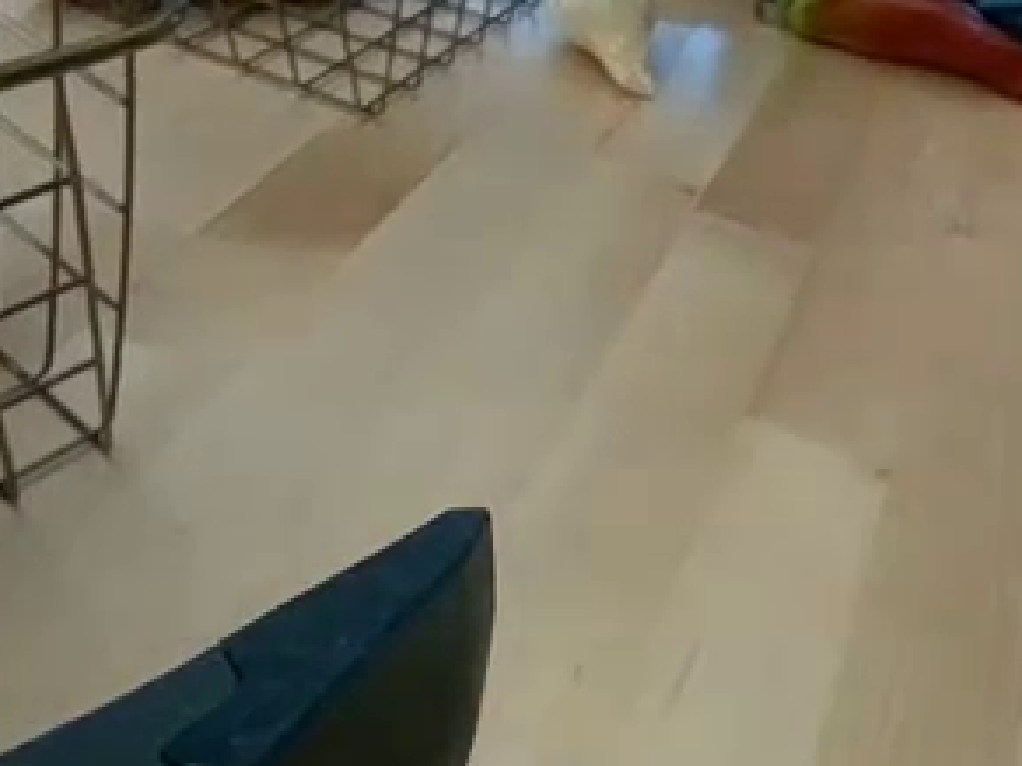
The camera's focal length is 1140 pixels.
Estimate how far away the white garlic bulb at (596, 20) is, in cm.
49.7
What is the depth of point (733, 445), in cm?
34.5
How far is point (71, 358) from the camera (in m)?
0.327
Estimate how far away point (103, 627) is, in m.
0.266
